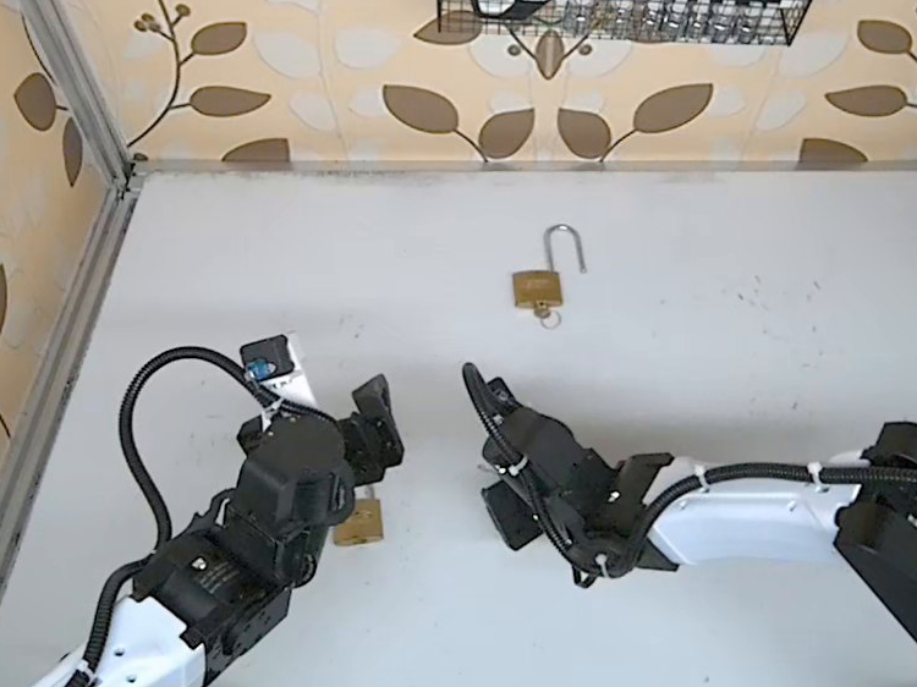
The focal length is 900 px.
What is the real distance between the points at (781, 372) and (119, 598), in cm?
73.6
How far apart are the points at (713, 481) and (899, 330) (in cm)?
57.4
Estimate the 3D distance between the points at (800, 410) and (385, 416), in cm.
50.0
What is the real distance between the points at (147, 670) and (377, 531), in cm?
38.6
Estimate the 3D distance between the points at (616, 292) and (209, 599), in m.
0.64
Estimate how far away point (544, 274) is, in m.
1.10
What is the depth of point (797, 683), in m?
0.82
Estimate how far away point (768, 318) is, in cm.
107.8
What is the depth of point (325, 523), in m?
0.66
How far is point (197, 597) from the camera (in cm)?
57.0
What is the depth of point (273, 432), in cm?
60.7
